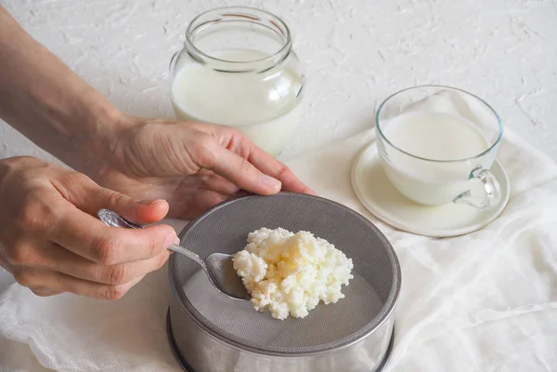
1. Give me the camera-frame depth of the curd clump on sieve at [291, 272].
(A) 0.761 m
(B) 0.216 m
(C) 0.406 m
A
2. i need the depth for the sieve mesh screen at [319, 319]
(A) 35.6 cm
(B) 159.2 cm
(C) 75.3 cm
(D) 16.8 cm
C
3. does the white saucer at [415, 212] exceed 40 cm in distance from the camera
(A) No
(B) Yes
B
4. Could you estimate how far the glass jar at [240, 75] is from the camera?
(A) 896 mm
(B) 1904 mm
A
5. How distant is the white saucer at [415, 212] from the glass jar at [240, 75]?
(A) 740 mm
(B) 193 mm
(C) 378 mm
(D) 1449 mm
B
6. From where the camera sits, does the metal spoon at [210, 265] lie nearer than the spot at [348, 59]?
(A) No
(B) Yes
B
